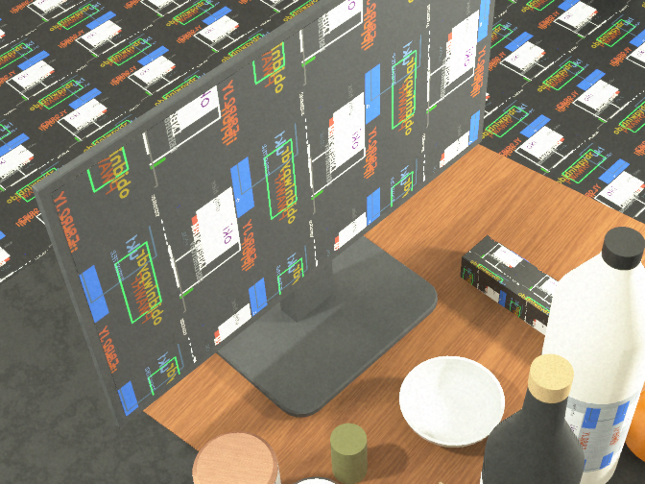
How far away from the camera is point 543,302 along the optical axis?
3.701 feet

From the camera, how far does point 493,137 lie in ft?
7.484

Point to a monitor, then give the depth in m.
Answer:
(271, 204), 0.980 m

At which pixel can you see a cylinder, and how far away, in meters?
(348, 453), 1.000 meters

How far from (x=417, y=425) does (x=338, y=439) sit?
95 millimetres

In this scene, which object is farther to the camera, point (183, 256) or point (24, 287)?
point (24, 287)

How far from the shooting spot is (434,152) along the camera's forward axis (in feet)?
3.783

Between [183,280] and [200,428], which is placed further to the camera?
[200,428]

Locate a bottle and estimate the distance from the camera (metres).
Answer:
[606, 345], 0.849 metres

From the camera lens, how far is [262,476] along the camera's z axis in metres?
0.927

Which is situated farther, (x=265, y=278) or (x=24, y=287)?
(x=24, y=287)

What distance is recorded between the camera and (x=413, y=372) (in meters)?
1.085

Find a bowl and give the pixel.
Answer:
(451, 401)

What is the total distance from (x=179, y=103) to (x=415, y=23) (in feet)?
0.906

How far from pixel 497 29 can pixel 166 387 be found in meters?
1.710

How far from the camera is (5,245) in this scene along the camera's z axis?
2142 millimetres

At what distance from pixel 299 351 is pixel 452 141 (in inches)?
10.93

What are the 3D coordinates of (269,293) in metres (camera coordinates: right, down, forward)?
(-0.052, 0.050, 1.061)

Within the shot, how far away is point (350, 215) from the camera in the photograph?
1.096 m

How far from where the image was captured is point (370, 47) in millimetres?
962

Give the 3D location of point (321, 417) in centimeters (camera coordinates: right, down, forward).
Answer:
(-0.1, 17.5, 109.1)
